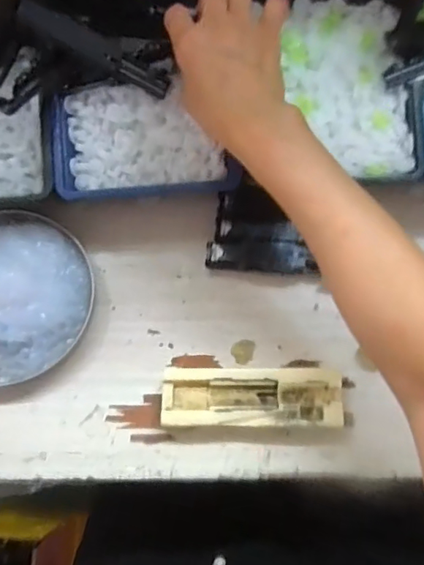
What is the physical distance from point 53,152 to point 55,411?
0.668 feet

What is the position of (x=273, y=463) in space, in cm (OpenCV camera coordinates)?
(4.8, 14.2, 41.0)

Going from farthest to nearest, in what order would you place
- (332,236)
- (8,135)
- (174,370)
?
(8,135), (174,370), (332,236)

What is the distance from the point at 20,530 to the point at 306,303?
0.528 metres

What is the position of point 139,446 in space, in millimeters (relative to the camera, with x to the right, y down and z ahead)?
(-57, 130, 420)

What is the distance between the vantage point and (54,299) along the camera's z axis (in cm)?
44.6

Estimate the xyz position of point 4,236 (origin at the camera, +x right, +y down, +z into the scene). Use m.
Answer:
(-0.170, -0.036, 0.460)

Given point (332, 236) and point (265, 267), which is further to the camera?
point (265, 267)

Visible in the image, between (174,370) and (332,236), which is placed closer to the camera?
(332,236)

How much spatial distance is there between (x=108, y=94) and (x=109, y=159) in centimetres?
5.1

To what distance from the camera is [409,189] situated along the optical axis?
19.13 inches

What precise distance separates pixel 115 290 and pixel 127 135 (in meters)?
0.126

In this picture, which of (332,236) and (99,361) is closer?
(332,236)

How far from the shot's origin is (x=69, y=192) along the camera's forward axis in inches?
17.32

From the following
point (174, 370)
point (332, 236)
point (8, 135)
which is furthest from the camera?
point (8, 135)

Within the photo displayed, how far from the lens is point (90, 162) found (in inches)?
17.65

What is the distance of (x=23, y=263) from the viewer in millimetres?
446

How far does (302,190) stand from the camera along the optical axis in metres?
0.333

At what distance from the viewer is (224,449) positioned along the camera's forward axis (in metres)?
0.414

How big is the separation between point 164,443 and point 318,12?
36.8cm

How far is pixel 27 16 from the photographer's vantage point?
436 millimetres

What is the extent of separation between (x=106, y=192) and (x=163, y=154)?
56mm

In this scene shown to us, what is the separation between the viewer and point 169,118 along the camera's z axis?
1.493 ft
